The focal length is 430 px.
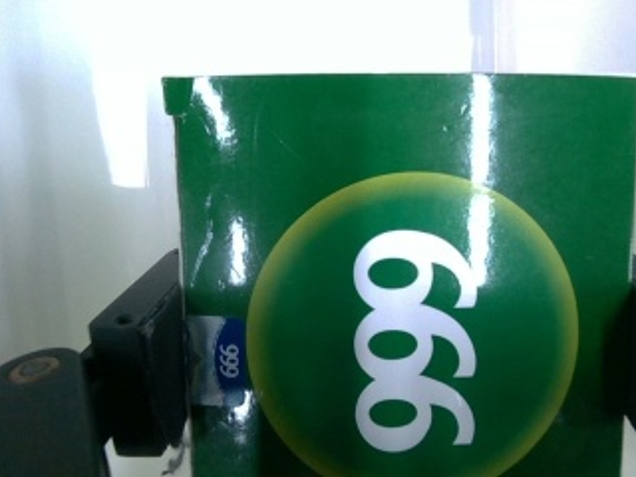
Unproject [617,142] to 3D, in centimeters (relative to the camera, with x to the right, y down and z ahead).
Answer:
(4.3, -1.4, 5.7)

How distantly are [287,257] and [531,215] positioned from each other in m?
0.036

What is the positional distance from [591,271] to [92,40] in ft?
0.720

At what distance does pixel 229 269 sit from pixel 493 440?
0.047m

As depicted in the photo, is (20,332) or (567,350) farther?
(20,332)

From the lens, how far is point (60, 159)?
20.4 cm

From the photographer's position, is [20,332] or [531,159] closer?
[531,159]

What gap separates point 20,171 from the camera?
203 millimetres

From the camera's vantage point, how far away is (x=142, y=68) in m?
0.204

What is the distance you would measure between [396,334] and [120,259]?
178 mm

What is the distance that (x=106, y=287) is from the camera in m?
0.207

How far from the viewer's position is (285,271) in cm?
6.3

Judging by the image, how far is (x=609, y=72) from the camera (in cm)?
21.8

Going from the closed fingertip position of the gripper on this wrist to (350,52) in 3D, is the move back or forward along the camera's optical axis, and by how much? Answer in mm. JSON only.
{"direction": "forward", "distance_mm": 98}

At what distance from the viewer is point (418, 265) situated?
0.060 m

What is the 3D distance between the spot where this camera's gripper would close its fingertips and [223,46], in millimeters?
149

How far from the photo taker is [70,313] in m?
0.207

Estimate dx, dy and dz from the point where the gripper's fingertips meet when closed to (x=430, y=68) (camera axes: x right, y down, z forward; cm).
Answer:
(3.7, -9.2, 10.1)

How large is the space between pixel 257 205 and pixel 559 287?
46 millimetres

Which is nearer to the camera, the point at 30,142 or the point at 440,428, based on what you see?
the point at 440,428

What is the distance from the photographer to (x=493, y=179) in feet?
0.193

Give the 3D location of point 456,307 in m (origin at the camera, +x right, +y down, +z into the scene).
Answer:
(0.020, 0.010, 0.060)

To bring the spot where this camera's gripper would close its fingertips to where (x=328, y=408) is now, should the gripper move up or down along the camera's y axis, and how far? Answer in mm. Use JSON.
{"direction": "down", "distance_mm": 19}

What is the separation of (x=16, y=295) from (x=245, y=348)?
0.186 meters

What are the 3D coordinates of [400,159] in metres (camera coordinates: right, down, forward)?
(0.012, -0.011, 0.059)
